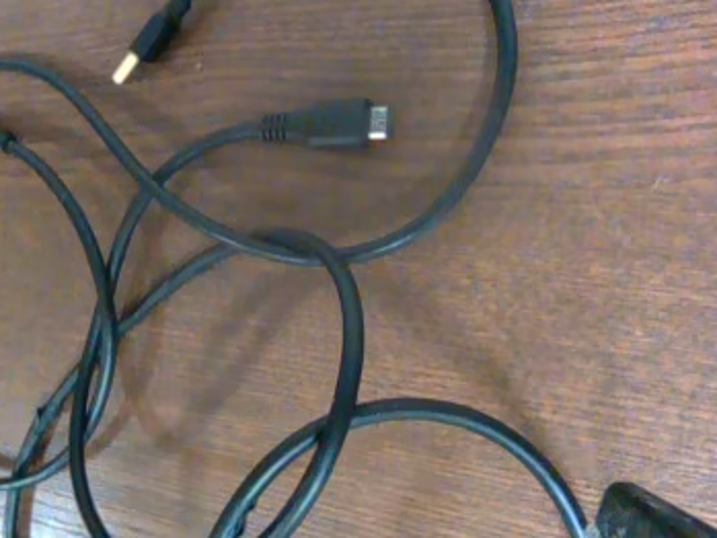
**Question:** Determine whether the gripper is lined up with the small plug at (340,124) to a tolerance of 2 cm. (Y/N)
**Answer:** N.

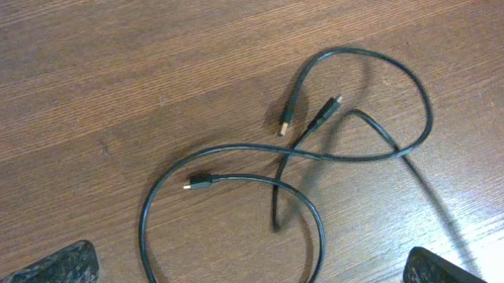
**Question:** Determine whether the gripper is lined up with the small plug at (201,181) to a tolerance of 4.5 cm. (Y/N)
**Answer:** N.

